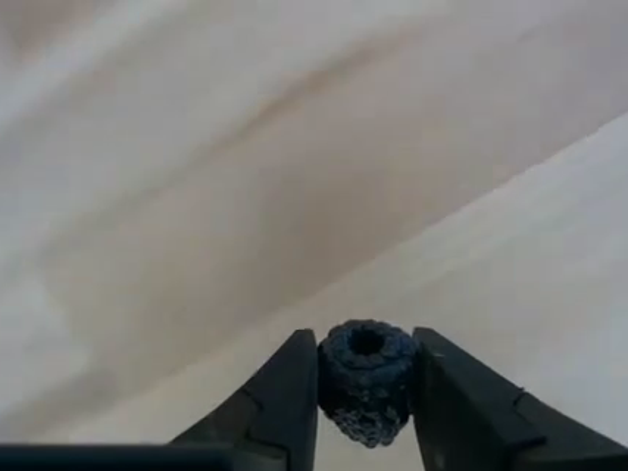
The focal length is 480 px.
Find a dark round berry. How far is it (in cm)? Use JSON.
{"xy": [365, 386], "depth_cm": 9.4}
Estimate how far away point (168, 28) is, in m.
0.126
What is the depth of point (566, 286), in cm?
13.8
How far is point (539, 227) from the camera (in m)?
0.136
